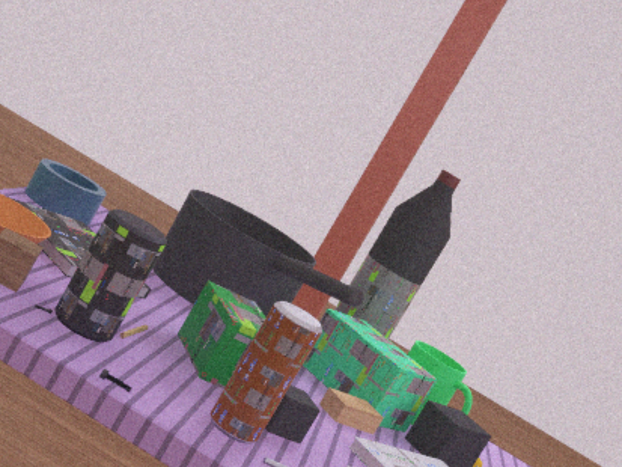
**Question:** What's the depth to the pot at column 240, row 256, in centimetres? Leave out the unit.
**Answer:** 140

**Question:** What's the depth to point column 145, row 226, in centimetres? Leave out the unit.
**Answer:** 108

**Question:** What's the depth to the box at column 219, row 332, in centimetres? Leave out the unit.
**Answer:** 115

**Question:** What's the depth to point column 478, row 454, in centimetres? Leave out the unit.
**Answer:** 137

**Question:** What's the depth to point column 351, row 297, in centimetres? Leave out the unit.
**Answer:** 127

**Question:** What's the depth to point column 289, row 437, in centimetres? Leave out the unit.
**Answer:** 112

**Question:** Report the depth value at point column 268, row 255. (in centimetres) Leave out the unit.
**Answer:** 140

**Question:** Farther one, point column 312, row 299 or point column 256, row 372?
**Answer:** point column 312, row 299

